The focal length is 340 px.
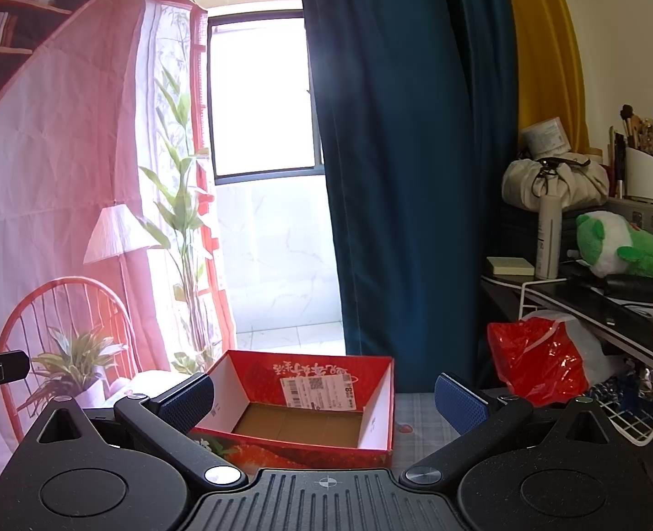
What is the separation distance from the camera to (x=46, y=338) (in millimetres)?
495

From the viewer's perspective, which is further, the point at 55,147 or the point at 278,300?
the point at 278,300

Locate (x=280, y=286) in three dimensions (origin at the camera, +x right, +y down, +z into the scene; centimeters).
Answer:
(-30.7, 14.0, 225.7)

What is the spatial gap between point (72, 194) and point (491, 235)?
2.938ft

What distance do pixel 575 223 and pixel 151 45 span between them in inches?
45.86

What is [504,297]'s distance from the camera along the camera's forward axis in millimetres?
560

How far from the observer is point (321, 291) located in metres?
2.300

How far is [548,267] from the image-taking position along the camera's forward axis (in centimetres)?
51.9

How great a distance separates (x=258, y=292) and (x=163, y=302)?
53.43 inches

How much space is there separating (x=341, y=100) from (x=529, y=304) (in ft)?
1.612

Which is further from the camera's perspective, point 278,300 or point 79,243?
point 278,300

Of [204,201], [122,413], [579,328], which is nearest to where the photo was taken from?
[122,413]

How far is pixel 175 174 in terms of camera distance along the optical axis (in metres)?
0.943

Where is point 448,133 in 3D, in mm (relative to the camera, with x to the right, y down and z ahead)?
(202, -222, 515)

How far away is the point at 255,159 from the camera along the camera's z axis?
2.185 metres

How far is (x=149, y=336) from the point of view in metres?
0.828

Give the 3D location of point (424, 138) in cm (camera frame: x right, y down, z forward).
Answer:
(16.4, -21.5, 53.3)

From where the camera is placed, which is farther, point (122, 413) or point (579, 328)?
point (579, 328)

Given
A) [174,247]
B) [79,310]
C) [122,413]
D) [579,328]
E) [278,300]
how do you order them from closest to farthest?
[122,413], [579,328], [79,310], [174,247], [278,300]

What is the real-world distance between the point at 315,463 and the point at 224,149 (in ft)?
7.091

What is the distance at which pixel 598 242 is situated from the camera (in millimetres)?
419

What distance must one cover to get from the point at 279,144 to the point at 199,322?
1499mm

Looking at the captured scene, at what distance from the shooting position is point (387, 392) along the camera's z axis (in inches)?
18.45
